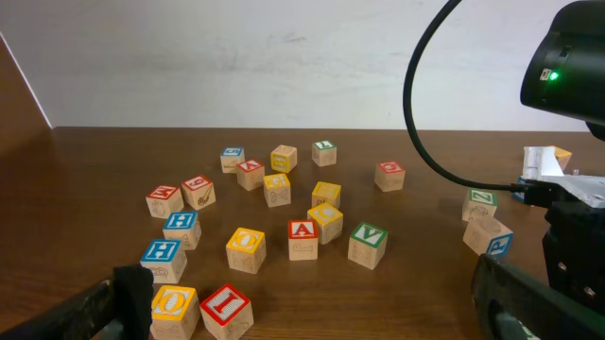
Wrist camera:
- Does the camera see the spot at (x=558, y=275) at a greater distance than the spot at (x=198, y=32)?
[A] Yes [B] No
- [B] No
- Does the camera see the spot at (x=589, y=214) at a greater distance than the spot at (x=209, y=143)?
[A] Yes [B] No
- [B] No
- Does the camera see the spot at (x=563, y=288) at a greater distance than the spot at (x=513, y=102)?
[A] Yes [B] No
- [B] No
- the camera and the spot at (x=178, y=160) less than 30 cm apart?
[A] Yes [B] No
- [B] No
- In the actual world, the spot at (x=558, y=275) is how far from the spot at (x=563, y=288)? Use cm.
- 0.9 cm
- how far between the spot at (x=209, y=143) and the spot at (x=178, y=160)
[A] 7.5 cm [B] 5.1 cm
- [A] 7.5 cm
